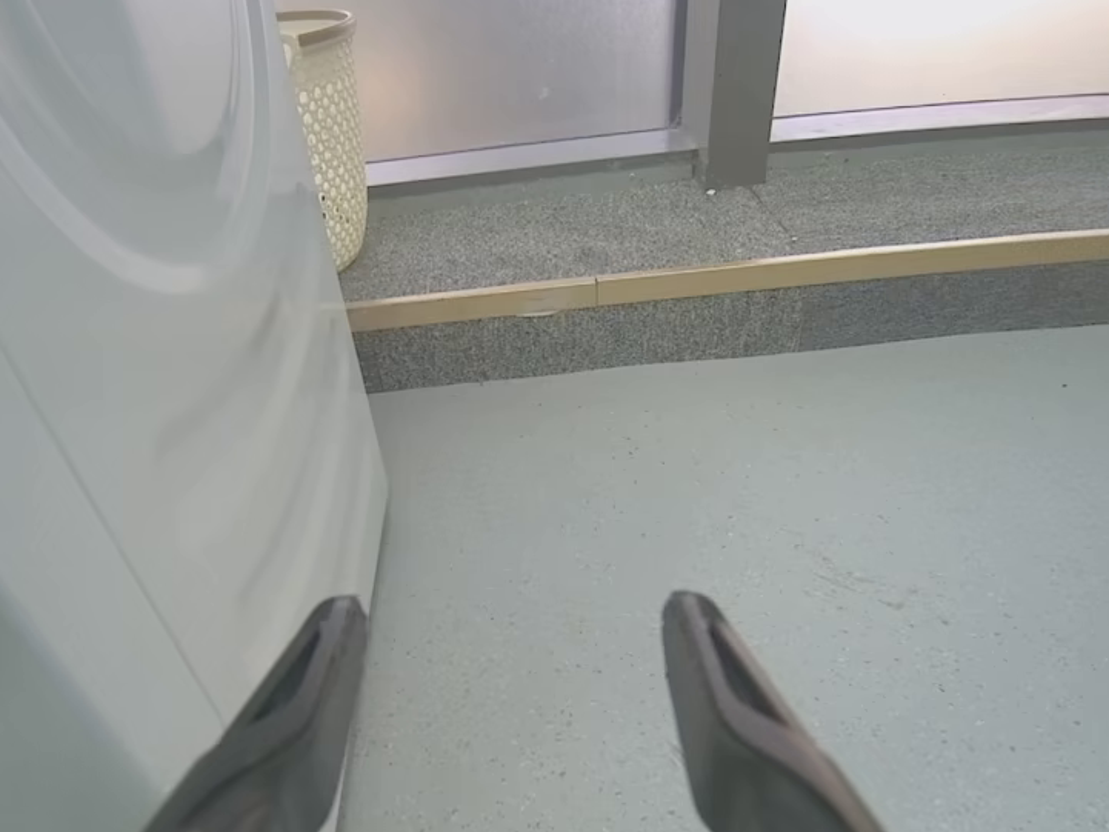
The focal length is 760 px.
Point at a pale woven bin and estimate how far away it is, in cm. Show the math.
Position in the image: (314, 31)
Edges: (314, 12), (352, 258)
Apparent size = √((352 - 314)² + (258 - 12)²) = 249 px
True size ≈ 26.1 cm
Depth = focal length · true size / apparent size = 760 · 26.1 / 249 = 79.7 cm
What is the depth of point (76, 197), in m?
0.260
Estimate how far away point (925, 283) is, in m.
0.886
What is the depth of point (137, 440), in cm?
29.2
